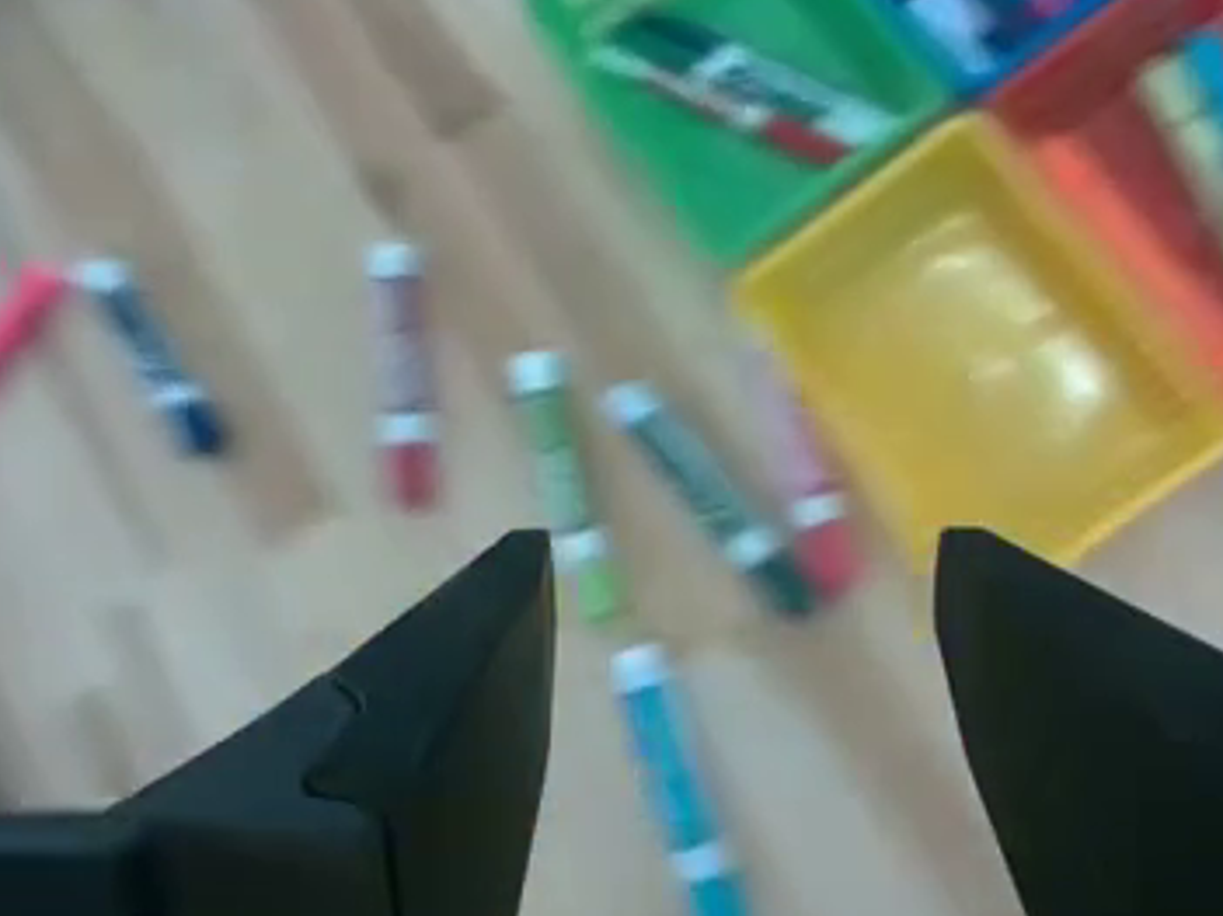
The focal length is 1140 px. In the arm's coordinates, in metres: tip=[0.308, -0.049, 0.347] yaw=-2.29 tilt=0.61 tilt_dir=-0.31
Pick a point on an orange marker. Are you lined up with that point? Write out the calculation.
Orange marker: at (1088, 186)
Where the gripper would land if lowered vertically: (901, 587)
Offset right in the image ≈ 0.080 m
Offset up in the image ≈ 0.159 m
Image right, in the arm's axes = (cos(yaw), sin(yaw)) = (cos(-2.29), sin(-2.29)) = (-0.659, -0.752)
Image up, in the arm's axes = (-sin(yaw), cos(yaw)) = (0.752, -0.659)
Move = offset right × image right + offset up × image up = 0.080 × (-0.659, -0.752) + 0.159 × (0.752, -0.659) = (0.067, -0.165) m
New position = tip + move = (0.308, -0.049) + (0.067, -0.165) = (0.375, -0.214) m
Distance to move = √(0.067² + (-0.165)²) = 0.178 m
Lined up (within 0.02 m)? 0.178 ≥ 0.02, so no
